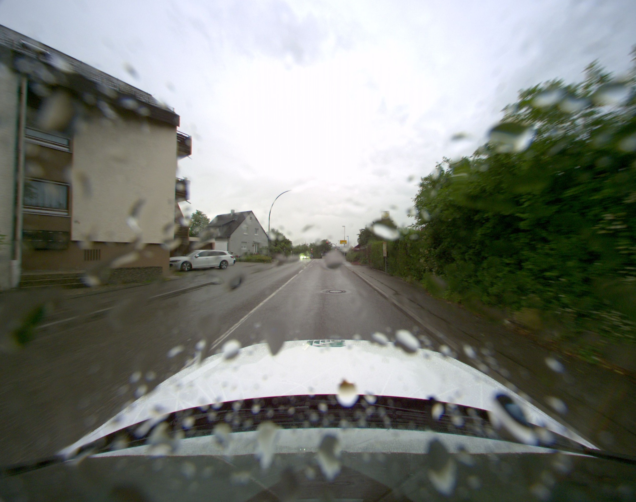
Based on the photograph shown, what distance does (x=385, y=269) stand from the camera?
47.4 ft

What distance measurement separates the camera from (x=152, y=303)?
7259mm

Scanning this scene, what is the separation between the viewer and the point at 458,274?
238 inches

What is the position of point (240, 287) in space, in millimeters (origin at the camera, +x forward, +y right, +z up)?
(10353, -3559, -1647)

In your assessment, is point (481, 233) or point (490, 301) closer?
point (490, 301)

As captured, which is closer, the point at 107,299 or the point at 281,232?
the point at 107,299

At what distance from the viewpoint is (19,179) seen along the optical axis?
7.88m

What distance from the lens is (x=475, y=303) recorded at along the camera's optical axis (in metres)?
5.43

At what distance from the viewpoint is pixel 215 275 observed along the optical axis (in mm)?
14544

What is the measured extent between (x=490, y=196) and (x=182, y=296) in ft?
31.5

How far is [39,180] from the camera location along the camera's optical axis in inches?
371

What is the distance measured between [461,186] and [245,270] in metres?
16.8

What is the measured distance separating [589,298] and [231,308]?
7.00 meters

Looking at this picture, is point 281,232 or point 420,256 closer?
point 420,256

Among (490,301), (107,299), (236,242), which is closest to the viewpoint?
(490,301)

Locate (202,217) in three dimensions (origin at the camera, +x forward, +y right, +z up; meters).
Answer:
(62.81, -31.59, 8.40)

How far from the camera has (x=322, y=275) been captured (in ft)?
49.0

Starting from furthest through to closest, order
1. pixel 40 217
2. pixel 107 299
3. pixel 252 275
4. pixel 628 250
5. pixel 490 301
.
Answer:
pixel 252 275
pixel 40 217
pixel 107 299
pixel 490 301
pixel 628 250

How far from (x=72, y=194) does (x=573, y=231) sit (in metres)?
15.9

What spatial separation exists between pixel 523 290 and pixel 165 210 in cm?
1509

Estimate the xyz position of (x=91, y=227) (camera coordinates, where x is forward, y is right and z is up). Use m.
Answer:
(10.47, -10.18, 0.94)

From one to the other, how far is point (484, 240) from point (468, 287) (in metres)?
1.24

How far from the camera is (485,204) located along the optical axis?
15.7ft
